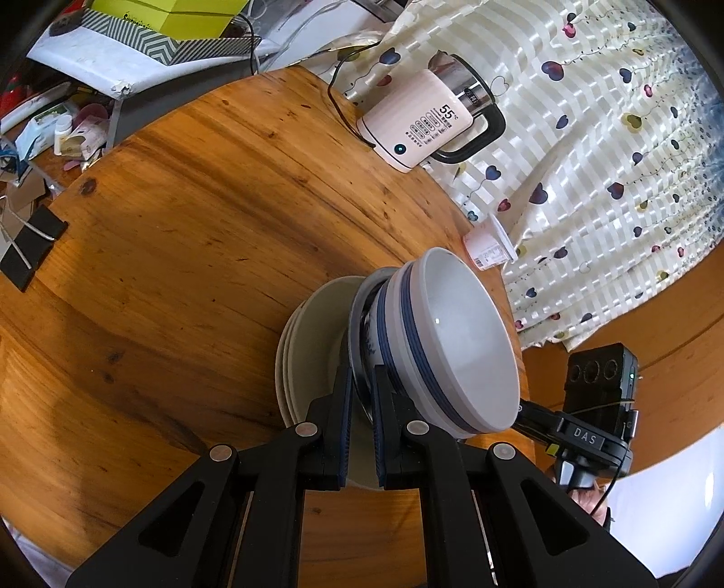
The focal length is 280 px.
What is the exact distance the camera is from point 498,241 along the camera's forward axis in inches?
19.53

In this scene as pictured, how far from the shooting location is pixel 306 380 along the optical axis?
139 mm

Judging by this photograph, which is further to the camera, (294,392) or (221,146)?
(221,146)

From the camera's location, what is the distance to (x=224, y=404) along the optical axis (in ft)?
0.43

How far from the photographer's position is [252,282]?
17.6 cm

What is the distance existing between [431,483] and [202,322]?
14.0cm

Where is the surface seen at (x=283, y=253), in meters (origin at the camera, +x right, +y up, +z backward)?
(-0.058, 0.038, -0.205)

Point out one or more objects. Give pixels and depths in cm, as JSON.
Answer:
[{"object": "round wooden table", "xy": [190, 190], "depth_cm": 16.2}]

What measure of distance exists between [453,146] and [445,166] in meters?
0.09

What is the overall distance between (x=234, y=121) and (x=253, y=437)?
28.3cm

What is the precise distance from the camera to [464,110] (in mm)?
364

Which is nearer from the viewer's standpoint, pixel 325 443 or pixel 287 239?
pixel 325 443

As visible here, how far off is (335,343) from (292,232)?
0.350 feet

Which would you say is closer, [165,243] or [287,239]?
[165,243]

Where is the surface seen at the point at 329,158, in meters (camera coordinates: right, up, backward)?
(-0.038, 0.181, -0.313)

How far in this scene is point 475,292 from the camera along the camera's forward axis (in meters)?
0.18

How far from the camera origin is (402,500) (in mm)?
182

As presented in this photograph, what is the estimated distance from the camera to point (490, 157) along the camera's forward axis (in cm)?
60.9
